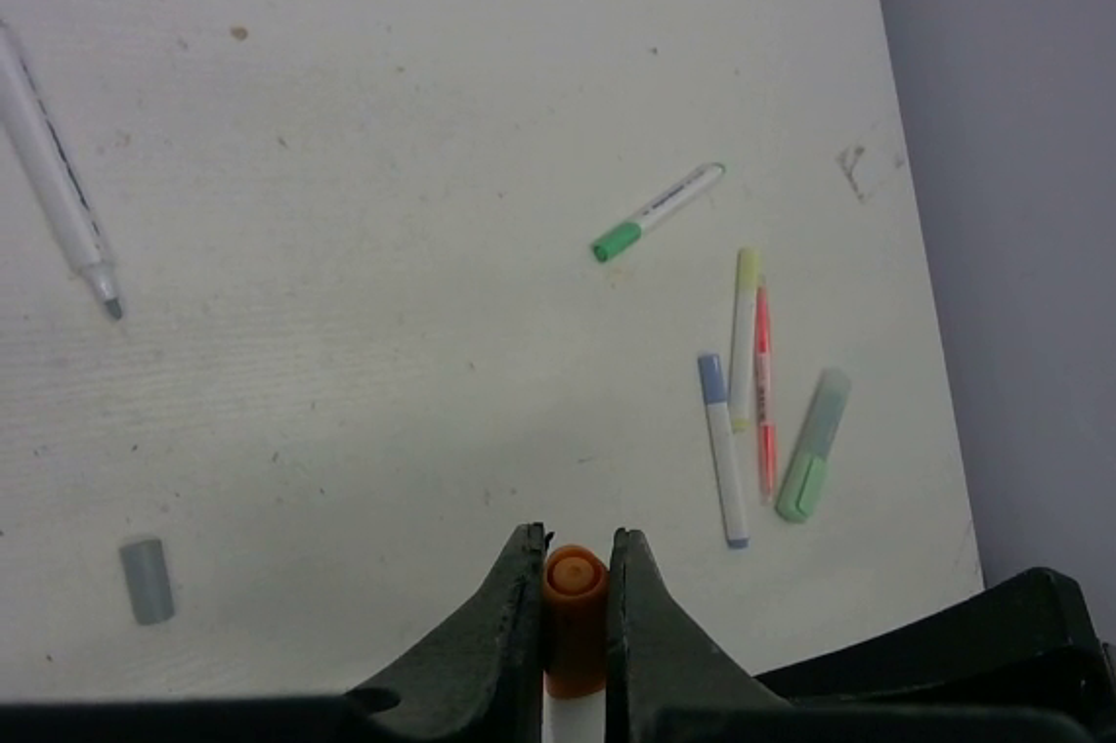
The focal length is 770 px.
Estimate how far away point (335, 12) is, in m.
0.35
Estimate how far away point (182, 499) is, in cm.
29.5
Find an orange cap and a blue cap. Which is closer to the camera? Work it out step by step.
Orange cap: at (575, 575), depth ≈ 12.6 cm
Blue cap: at (710, 362), depth ≈ 47.7 cm
Comparison: 12.6 < 47.7
Closer: orange cap
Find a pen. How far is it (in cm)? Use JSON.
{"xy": [42, 151], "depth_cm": 27.5}
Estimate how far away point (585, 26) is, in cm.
44.4
